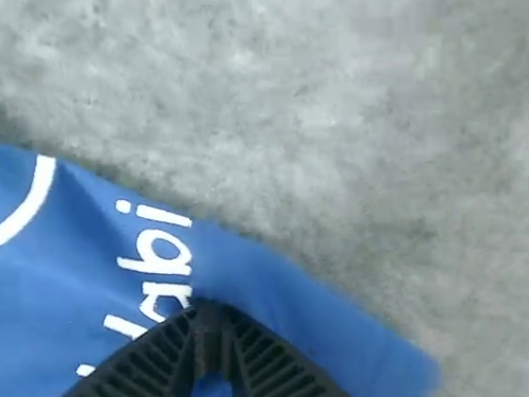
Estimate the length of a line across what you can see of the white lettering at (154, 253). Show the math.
True size ~ 1.1 cm
Edge pixels: (153, 273), (156, 229)
Size in pixels = sqrt((156 - 153)**2 + (273 - 229)**2) = 44 px
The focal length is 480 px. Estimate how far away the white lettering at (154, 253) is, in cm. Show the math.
Depth = focal length * true size / size in pixels = 480 * 1.1 / 44 = 12.0 cm
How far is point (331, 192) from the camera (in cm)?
12.6
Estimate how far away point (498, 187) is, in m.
0.132
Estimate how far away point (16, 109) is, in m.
0.111
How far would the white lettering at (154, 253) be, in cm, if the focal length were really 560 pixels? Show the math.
Depth = focal length * true size / size in pixels = 560 * 1.1 / 44 = 14.0 cm
